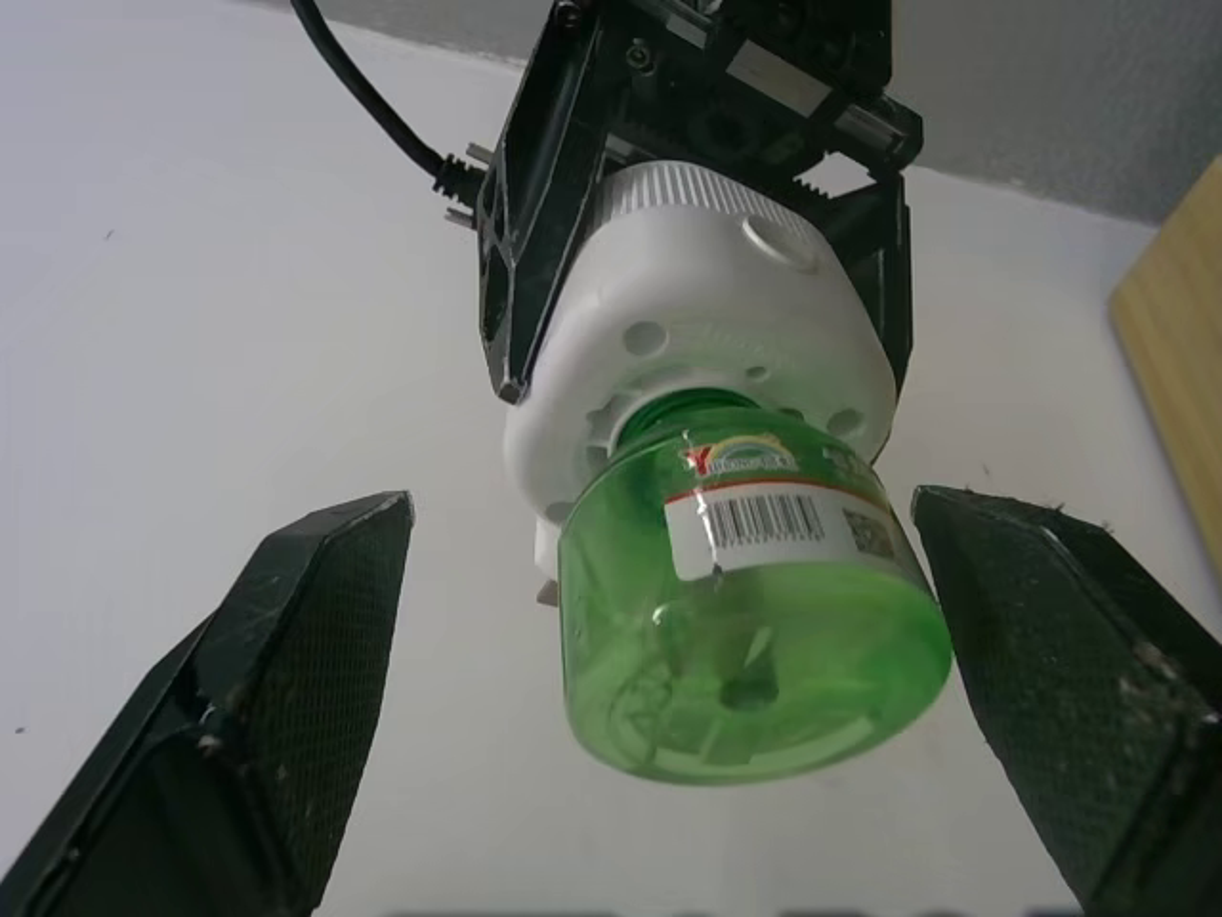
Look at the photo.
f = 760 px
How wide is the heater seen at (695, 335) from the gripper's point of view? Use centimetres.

5.7

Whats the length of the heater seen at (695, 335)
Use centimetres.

9.3

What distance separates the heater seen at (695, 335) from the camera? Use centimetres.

10.1

